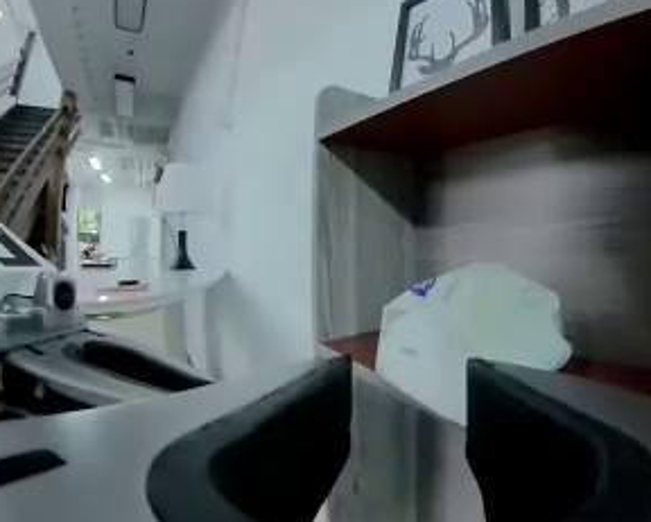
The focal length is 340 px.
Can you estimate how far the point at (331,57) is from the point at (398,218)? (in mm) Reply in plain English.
distance from the point at (398,218) to the point at (331,57) is roughly 385 millimeters
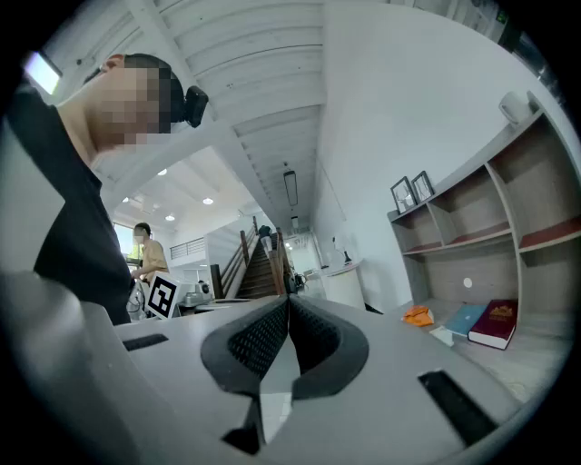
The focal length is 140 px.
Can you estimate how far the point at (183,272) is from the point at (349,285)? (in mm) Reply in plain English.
distance from the point at (349,285) to the point at (183,272) is roughly 5463 millimeters
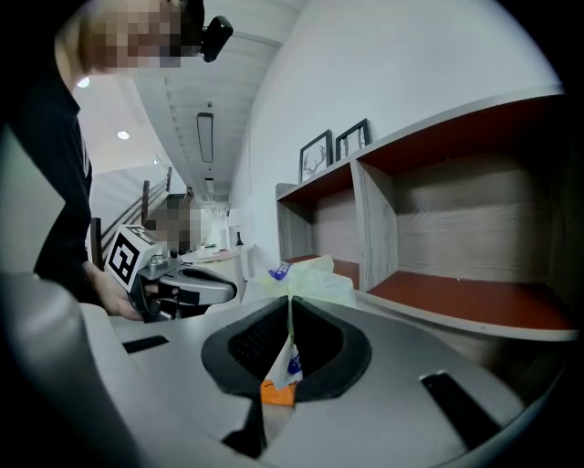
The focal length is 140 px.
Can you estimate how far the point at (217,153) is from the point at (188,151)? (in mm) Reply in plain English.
distance from the point at (188,151) to the point at (217,153) is roughly 588 millimeters
